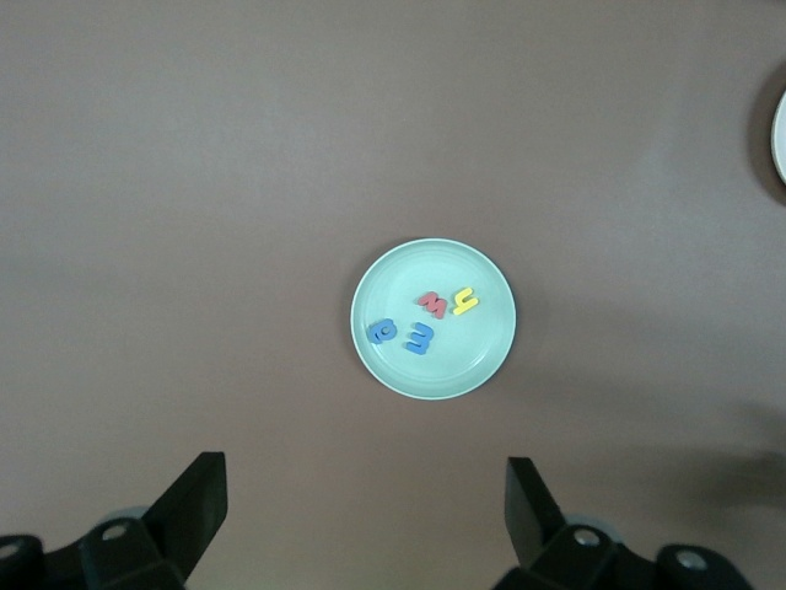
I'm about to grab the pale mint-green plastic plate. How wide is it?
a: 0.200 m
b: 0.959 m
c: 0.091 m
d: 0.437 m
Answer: a
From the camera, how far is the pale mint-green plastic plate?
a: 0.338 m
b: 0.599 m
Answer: b
